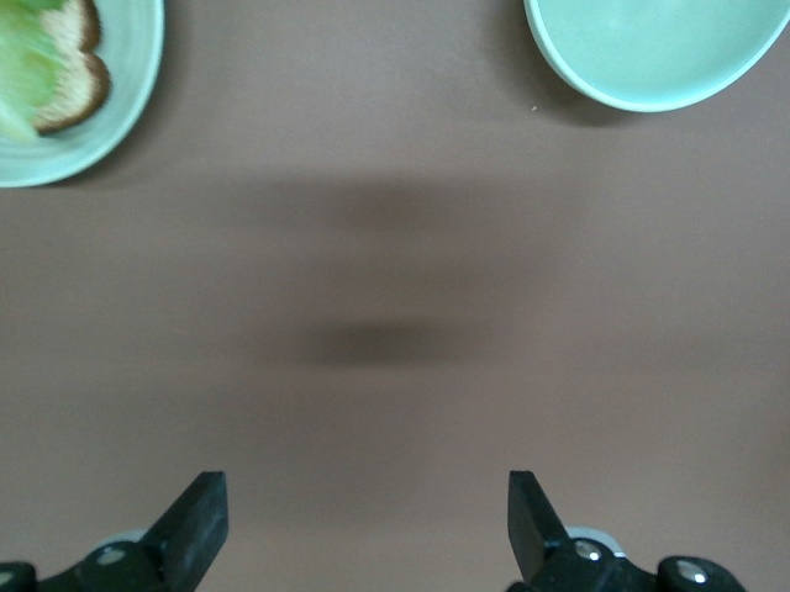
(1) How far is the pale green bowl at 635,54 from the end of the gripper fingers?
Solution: About 10.5in from the pale green bowl at 635,54.
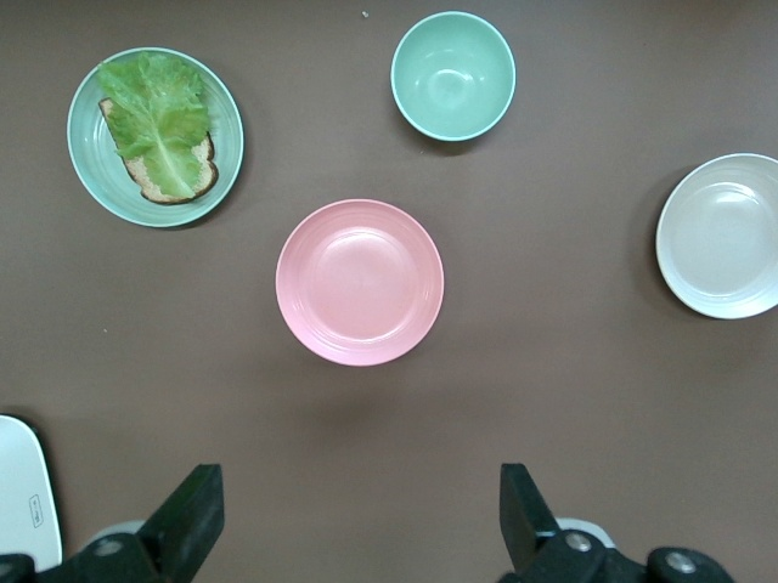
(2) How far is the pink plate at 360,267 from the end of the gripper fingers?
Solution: About 16.7in from the pink plate at 360,267.
